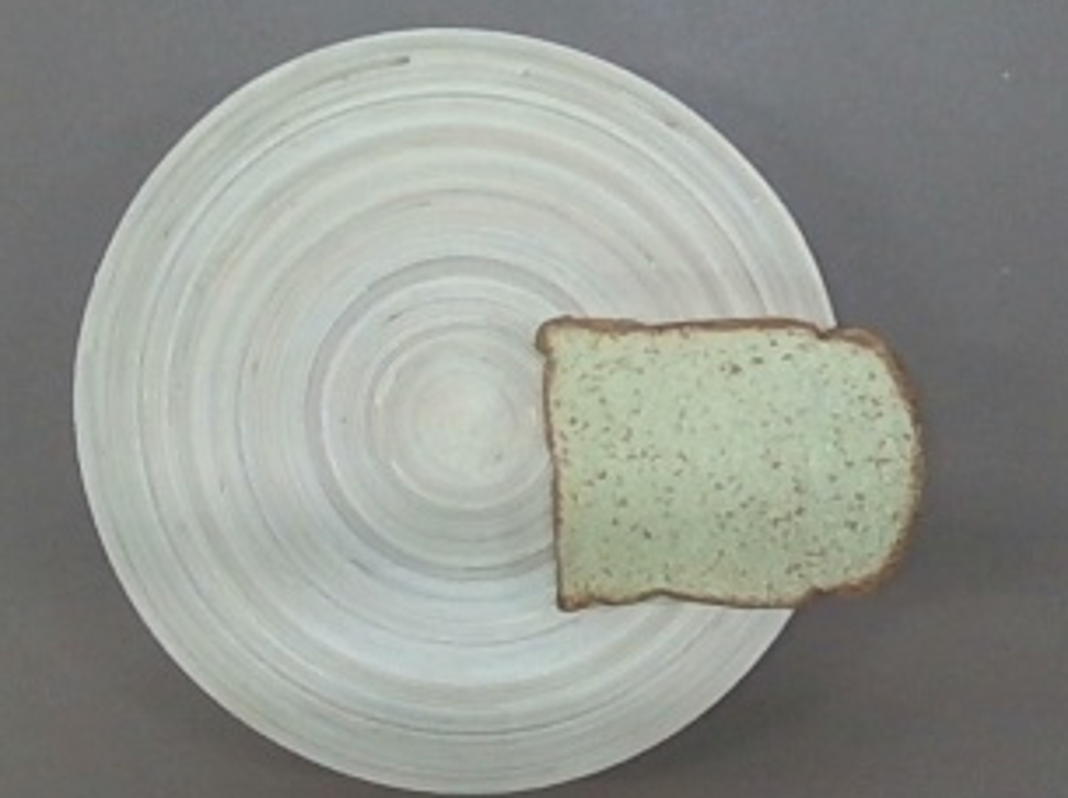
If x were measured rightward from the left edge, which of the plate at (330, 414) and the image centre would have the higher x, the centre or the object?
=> the centre
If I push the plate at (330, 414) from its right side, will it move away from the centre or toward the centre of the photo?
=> away from the centre
